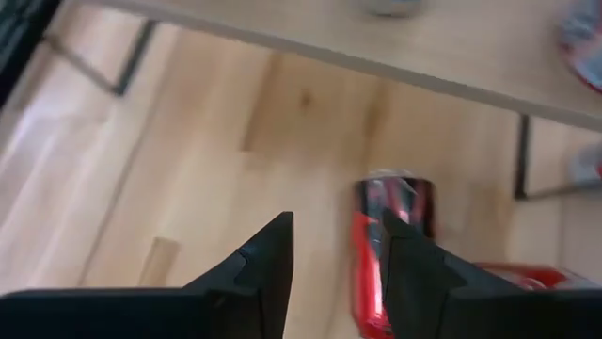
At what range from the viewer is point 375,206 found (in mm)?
238

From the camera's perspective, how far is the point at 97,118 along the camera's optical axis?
0.959ft

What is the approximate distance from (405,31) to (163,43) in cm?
26.4

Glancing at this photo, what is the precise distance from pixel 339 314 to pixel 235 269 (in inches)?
8.76

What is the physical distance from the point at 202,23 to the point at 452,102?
9.94 inches

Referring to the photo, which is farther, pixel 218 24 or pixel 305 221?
pixel 305 221

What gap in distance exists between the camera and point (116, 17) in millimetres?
317

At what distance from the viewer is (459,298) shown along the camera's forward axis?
0.179 ft

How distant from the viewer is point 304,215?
276 millimetres

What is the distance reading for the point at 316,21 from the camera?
0.14 m

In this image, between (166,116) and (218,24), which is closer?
(218,24)

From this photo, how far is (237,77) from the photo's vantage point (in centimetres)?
30.5

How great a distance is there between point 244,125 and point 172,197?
0.306 feet

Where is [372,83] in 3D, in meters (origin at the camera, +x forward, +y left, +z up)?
(0.306, -0.070, 0.089)

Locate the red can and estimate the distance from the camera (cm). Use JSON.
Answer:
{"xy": [367, 268], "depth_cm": 23.0}

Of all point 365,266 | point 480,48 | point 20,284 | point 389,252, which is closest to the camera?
point 389,252

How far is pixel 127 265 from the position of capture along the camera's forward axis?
26.3 centimetres

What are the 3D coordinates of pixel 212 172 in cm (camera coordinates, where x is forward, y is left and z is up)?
(28.3, 8.5, -0.1)
